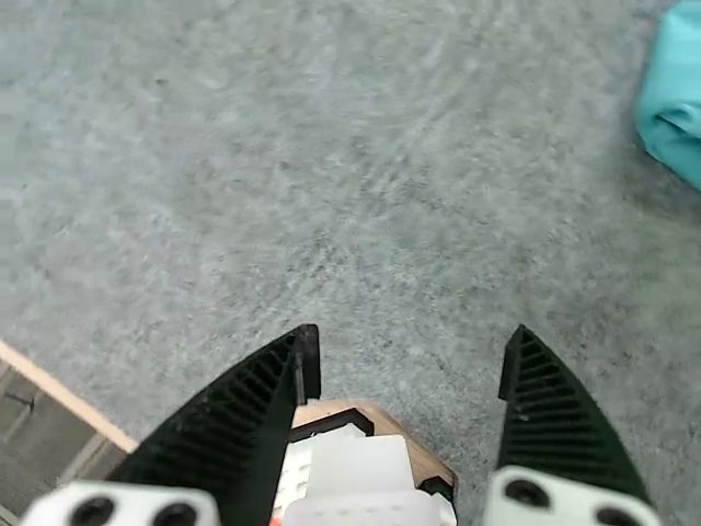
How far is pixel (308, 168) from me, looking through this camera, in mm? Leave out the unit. 231
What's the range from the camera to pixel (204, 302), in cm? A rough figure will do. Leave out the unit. 24
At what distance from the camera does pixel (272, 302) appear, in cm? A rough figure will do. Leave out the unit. 24
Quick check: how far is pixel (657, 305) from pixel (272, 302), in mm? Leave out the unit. 177
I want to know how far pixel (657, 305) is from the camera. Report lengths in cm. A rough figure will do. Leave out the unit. 23
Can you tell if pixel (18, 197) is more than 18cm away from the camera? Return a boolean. True
